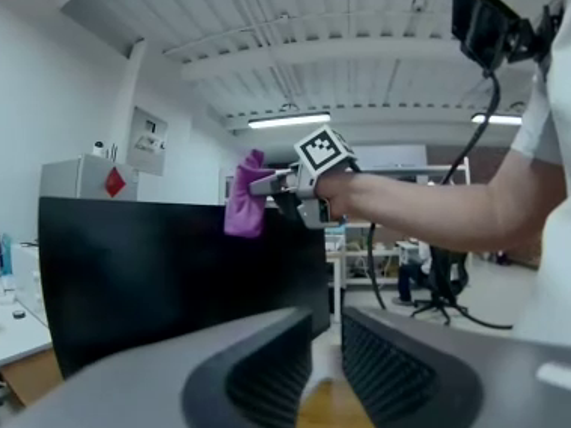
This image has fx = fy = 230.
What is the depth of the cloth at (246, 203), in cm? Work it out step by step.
True size ≈ 16.0 cm
Edge pixels: (240, 237), (256, 150)
Size in the image = √((256 − 240)² + (237 − 150)²) = 88 px
Depth = focal length × true size / size in the image = 230 × 16.0 / 88 = 41.8 cm
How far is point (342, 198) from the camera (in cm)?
35.2
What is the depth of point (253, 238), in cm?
42.5
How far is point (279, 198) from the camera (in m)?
0.398
